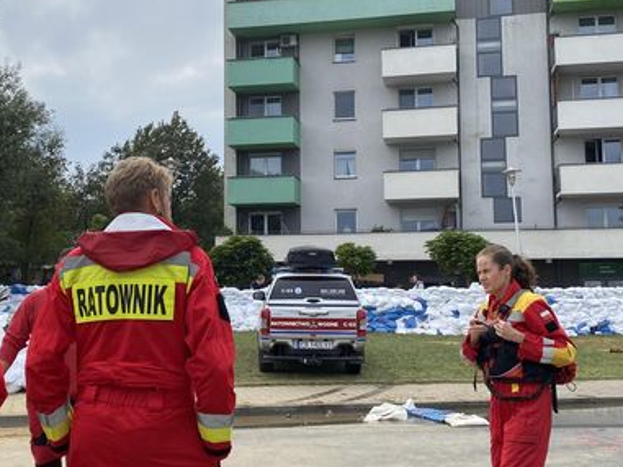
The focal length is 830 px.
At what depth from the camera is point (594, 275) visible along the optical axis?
3669 cm

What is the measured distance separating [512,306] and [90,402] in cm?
260

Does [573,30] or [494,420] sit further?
[573,30]

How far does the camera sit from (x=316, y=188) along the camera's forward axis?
4017 centimetres

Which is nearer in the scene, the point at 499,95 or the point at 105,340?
the point at 105,340

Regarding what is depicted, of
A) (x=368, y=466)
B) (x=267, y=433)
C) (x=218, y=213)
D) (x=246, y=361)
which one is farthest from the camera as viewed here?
(x=218, y=213)

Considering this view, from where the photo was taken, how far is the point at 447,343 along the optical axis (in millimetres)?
18987

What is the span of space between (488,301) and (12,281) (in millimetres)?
42820

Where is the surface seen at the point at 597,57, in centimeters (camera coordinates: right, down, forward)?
(1251, -771, 3689)

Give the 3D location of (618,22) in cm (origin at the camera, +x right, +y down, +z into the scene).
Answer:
(1405, -971, 3861)

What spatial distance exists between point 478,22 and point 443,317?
22.4 m

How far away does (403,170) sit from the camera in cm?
3905

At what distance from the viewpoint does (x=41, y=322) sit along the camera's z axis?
298 cm

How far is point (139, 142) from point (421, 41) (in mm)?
28351

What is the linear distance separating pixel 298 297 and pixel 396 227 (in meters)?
24.7

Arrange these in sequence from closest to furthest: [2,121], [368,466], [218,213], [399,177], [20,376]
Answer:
[368,466] → [20,376] → [2,121] → [399,177] → [218,213]

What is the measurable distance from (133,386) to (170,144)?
60.5 m

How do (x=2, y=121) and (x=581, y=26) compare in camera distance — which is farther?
(x=581, y=26)

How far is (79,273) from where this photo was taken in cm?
294

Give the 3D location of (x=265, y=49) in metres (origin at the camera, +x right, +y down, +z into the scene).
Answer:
(-2.30, -9.21, 41.29)

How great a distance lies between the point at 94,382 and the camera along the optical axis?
286 cm

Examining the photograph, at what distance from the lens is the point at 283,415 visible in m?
11.3

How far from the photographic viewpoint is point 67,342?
2.96m
